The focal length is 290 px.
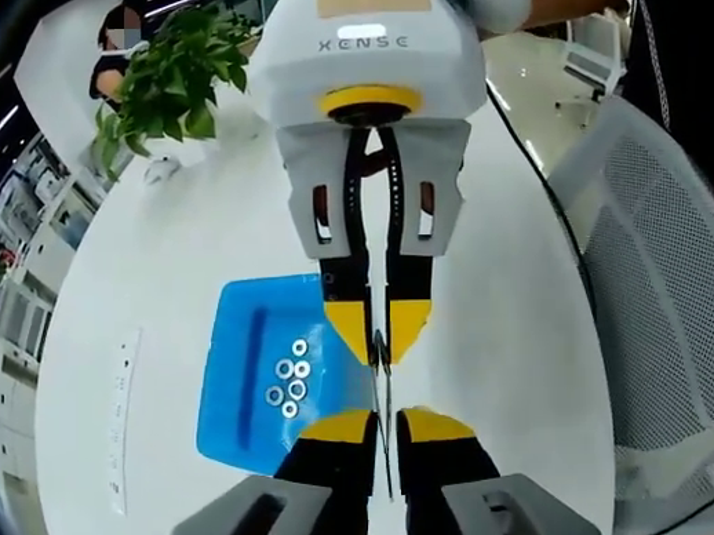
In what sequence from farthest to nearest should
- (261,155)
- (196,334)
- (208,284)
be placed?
(261,155)
(208,284)
(196,334)

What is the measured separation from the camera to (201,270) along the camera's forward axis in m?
0.368

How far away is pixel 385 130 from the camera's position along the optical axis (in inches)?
4.53

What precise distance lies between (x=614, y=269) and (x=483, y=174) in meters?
0.206

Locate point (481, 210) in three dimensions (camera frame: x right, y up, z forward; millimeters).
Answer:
(143, 68, 311)

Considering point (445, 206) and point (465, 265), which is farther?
point (465, 265)

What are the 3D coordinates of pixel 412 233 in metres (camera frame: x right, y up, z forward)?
(0.025, 0.016, 0.132)

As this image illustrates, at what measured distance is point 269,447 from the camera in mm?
221

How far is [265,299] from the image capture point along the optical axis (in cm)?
28.7

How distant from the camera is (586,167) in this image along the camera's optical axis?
24.7cm

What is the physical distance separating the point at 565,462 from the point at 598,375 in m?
0.086

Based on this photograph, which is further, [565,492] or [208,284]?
[208,284]

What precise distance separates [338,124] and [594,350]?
0.278 meters

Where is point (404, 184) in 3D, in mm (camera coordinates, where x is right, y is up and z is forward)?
(20, 37, 124)

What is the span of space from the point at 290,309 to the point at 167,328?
198 millimetres

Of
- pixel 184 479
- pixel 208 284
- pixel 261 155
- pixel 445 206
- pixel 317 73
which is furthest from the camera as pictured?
pixel 261 155

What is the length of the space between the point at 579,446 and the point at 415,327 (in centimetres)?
19.7

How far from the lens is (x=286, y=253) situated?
34.4cm

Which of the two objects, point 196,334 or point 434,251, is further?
point 196,334

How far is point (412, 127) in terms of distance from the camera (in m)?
0.110

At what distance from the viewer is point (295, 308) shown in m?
0.289

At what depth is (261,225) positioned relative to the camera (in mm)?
383

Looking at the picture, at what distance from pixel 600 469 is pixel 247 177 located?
0.611 m
